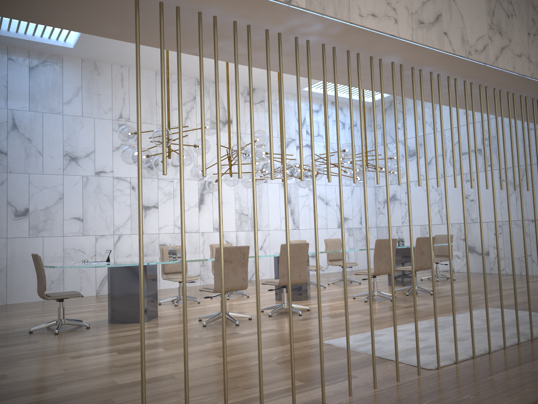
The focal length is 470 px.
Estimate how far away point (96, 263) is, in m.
6.084
